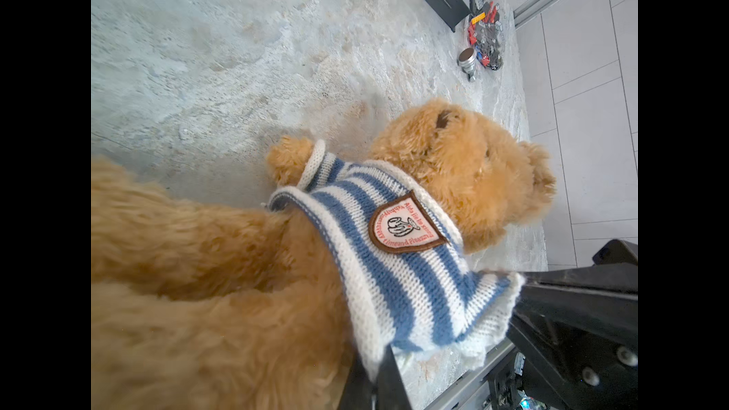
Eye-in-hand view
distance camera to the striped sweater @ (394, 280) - 0.089 m
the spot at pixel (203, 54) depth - 0.173 m
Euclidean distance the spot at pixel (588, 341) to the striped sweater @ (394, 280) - 0.111 m
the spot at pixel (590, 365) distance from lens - 0.104 m
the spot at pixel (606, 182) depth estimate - 0.523 m
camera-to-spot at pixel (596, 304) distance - 0.097 m
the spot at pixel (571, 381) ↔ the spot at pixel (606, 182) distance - 0.639 m
